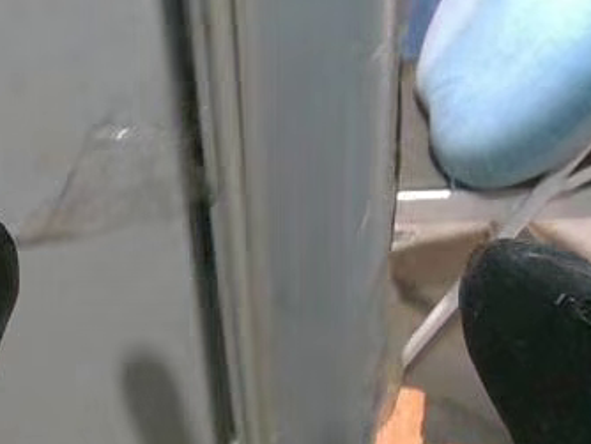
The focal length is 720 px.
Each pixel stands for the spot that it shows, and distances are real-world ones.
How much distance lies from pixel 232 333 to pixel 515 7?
2.764ft

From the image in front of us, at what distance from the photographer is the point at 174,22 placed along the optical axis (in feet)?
0.41

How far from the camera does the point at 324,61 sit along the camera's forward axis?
0.403 feet

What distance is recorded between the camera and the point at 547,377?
0.09 metres

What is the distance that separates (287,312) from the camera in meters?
0.15

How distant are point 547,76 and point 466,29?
237 mm

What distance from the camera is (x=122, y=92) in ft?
0.44

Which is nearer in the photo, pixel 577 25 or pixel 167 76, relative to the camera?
pixel 167 76

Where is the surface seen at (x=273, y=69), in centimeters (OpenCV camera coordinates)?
(-0.4, -2.6, 12.4)

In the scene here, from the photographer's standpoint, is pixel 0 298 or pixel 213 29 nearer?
pixel 0 298

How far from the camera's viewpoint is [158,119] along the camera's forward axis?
0.448 ft

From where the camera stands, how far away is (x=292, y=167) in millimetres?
135

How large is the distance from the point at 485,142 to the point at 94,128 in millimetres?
737

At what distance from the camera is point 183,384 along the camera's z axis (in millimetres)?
172

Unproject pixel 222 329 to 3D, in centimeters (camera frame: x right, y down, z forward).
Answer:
(-1.7, 2.5, 16.2)

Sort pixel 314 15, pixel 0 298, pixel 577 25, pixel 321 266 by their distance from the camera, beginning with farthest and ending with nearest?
pixel 577 25 → pixel 321 266 → pixel 314 15 → pixel 0 298

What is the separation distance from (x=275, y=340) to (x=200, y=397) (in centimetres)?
2.9

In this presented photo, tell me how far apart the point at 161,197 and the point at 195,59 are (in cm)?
3.1

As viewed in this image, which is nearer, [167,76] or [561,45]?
[167,76]

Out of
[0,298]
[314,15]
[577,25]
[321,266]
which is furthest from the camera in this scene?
[577,25]

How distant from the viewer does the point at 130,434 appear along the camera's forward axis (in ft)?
0.60

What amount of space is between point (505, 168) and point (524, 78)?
0.10m

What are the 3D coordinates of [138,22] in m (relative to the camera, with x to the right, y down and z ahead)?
(-0.028, -0.036, 0.126)
